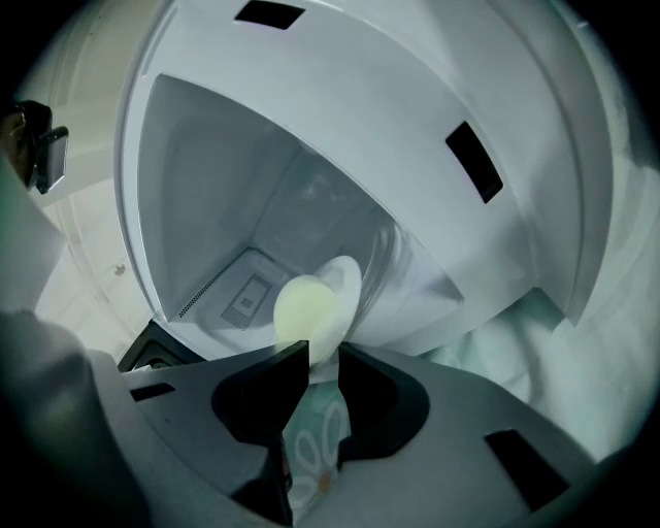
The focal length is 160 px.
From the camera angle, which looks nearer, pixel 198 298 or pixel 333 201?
pixel 198 298

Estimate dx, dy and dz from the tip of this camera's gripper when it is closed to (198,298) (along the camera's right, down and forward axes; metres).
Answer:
(-0.213, 0.004, 0.112)

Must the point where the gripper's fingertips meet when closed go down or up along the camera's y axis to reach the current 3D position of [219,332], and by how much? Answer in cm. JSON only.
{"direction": "down", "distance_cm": 6.2}

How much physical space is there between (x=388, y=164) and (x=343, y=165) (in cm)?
1.3

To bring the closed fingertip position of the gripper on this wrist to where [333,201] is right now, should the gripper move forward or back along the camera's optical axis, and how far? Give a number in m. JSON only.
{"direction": "forward", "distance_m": 0.191}

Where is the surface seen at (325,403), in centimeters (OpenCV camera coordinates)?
(-0.2, 16.0, 14.4)

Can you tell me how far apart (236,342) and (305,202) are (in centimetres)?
29.7

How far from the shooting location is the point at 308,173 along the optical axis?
0.889 ft

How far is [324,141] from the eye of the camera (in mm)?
36

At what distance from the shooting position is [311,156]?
249 millimetres

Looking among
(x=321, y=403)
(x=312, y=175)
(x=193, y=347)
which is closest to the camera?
(x=321, y=403)

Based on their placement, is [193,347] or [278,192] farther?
[278,192]

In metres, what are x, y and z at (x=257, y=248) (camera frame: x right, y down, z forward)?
(-0.177, -0.043, 0.371)

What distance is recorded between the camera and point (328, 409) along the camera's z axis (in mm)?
136

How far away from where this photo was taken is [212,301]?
0.243 metres

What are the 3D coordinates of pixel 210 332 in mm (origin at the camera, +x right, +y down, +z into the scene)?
(-190, 110, 208)

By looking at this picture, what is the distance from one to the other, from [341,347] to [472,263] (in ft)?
0.270

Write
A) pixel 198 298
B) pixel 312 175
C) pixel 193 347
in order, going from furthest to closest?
pixel 312 175, pixel 198 298, pixel 193 347

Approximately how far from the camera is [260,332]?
0.275 metres

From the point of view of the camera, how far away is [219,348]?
200mm

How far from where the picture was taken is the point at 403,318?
0.091 meters

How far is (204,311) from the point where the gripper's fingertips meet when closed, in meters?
0.233

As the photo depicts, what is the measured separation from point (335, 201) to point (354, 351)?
0.278m

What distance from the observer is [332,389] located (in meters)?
0.150

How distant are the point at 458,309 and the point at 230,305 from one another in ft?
1.106

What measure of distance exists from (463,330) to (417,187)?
8.1cm

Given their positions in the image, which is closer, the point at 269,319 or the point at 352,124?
the point at 352,124
